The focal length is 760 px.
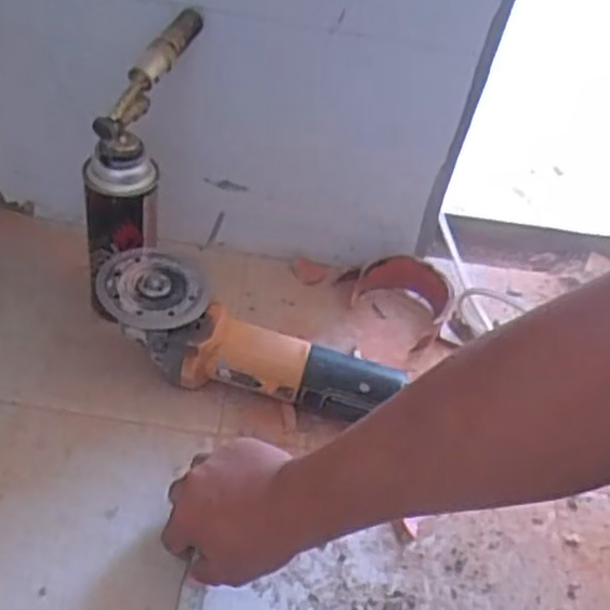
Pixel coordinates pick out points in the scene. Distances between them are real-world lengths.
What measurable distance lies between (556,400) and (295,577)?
309 millimetres

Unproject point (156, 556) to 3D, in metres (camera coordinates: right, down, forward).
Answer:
(-0.115, 0.194, 0.570)

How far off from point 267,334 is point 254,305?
0.124 metres

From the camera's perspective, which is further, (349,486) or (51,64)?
(51,64)

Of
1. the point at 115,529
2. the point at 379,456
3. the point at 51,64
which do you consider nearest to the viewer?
the point at 379,456

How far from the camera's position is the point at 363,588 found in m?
0.587

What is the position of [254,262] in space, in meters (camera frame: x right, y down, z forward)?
(-0.059, -0.049, 0.874)

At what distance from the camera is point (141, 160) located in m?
0.658

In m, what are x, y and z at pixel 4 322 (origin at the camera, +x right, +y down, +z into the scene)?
(-0.305, 0.018, 0.748)

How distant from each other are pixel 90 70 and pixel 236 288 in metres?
0.269

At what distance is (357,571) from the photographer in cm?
59.7

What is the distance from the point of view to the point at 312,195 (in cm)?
83.5

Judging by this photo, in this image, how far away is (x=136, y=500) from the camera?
609 millimetres

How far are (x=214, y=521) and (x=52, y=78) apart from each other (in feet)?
1.658

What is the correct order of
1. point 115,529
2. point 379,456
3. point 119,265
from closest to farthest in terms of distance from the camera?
point 379,456
point 115,529
point 119,265

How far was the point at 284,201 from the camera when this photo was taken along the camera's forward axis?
83.4cm

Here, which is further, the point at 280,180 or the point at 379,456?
the point at 280,180

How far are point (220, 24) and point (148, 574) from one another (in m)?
0.488

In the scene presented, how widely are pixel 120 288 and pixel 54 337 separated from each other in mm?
130

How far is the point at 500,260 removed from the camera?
946 millimetres

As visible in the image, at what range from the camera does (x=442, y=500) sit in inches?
16.69

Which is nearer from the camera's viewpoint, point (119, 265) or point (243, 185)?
point (119, 265)

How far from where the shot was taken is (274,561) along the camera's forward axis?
1.624 ft
